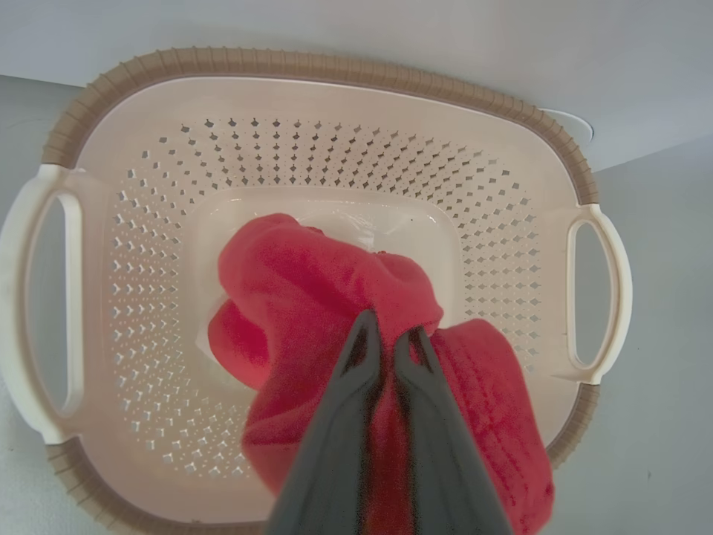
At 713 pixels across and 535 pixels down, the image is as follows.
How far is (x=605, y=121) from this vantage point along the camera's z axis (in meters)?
0.22

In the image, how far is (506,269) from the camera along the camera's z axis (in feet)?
0.77

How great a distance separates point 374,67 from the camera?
0.19 metres

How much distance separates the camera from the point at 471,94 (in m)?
0.19

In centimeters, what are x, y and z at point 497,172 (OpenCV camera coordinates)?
(9.1, -6.1, 22.5)

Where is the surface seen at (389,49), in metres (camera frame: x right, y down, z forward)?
(0.016, -0.109, 0.176)

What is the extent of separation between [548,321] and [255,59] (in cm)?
21.5

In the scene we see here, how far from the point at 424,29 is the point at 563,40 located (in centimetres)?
6.3

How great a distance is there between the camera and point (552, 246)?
0.670 ft

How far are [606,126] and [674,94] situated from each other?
50mm

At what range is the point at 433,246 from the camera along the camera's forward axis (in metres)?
0.30

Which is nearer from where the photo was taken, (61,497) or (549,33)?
(549,33)

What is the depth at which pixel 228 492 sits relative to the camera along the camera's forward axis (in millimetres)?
193

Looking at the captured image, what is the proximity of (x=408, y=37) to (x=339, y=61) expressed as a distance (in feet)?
0.13

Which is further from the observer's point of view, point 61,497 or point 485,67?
point 61,497

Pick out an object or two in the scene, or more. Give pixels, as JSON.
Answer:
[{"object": "red garment", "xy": [312, 276]}, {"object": "cream basket", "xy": [328, 111]}]

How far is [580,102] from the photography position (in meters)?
0.20
